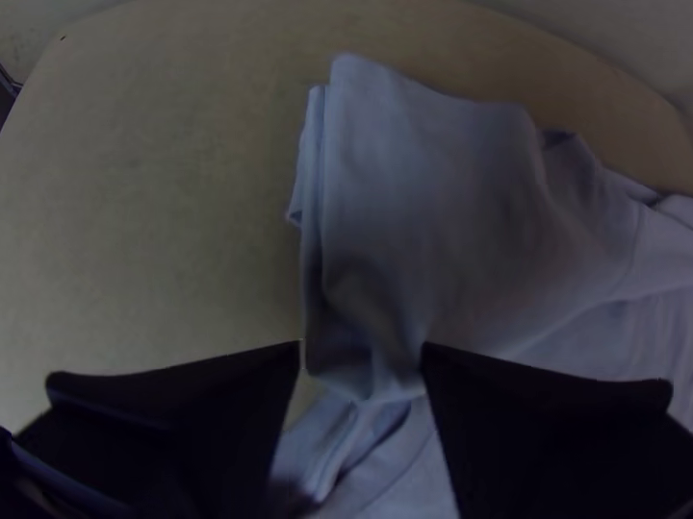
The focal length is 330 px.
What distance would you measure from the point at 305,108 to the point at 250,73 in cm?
4.7

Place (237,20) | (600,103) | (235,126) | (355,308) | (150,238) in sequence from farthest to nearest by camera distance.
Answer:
(600,103) → (237,20) → (235,126) → (150,238) → (355,308)

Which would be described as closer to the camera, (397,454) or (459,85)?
(397,454)

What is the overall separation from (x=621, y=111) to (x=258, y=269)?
371 mm

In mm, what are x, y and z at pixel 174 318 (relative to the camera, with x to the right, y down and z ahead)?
(-79, 27, 136)

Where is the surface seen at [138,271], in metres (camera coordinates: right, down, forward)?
(-0.102, 0.006, 0.139)

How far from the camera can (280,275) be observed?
147 mm

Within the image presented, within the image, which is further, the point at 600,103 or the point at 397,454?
the point at 600,103

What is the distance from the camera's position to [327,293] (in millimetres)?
124

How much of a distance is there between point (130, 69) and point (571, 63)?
0.390 metres

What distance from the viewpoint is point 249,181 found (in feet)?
0.514

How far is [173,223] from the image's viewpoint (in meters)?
0.147

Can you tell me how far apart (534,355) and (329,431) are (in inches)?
4.16

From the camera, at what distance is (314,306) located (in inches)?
4.98

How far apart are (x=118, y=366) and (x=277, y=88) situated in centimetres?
17.2

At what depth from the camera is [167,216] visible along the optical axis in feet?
0.485

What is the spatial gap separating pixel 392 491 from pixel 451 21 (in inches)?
12.91

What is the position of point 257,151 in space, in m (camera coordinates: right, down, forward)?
(-0.046, -0.056, 0.161)

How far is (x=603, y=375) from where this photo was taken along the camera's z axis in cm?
15.0

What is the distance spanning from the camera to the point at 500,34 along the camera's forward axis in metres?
0.222

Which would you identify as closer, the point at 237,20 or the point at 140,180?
the point at 140,180

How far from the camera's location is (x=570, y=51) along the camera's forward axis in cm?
24.4

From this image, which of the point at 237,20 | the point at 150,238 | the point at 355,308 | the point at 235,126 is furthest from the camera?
the point at 237,20
